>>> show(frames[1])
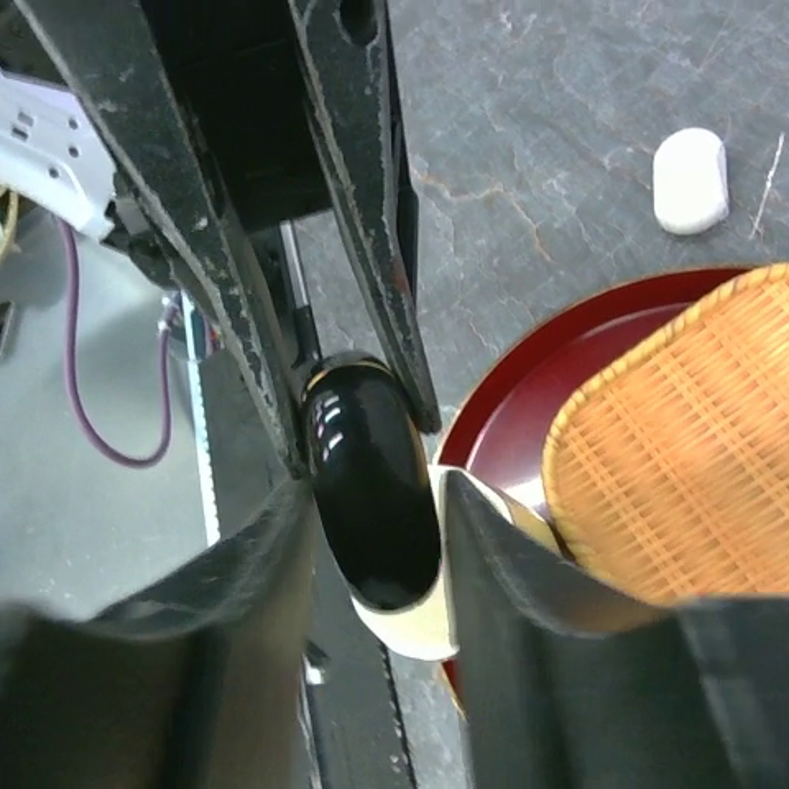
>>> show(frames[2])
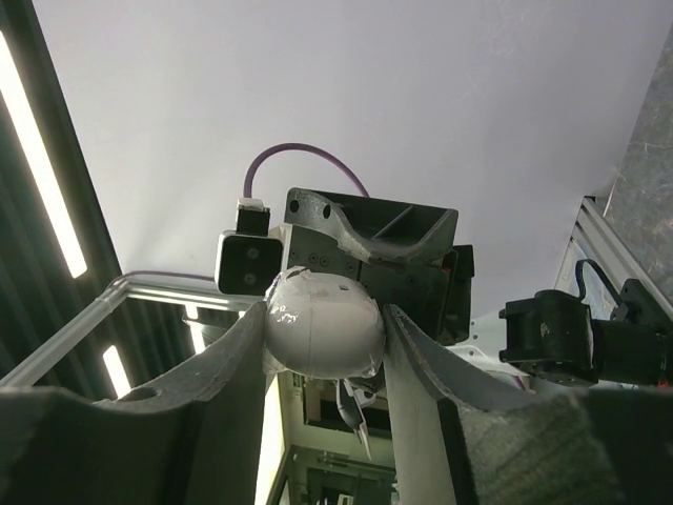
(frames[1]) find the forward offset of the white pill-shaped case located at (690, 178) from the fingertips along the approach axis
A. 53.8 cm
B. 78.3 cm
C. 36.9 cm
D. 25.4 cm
D. 25.4 cm

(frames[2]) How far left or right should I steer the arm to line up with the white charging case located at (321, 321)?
Left 0.2 cm.

